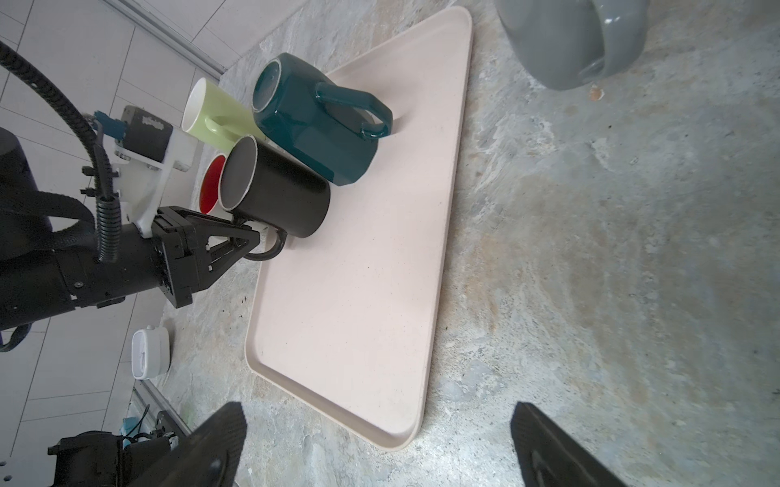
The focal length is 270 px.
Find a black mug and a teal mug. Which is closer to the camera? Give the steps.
Black mug: at (278, 194), depth ~ 29.6 cm
Teal mug: at (312, 130), depth ~ 25.9 cm
Depths: 25.9 < 29.6
Closer: teal mug
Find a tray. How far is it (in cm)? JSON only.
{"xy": [358, 317], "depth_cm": 28.2}
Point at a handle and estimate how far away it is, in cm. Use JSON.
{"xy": [280, 246], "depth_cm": 34.7}
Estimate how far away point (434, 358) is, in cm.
22.7
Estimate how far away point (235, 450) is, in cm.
8.8
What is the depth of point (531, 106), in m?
0.22
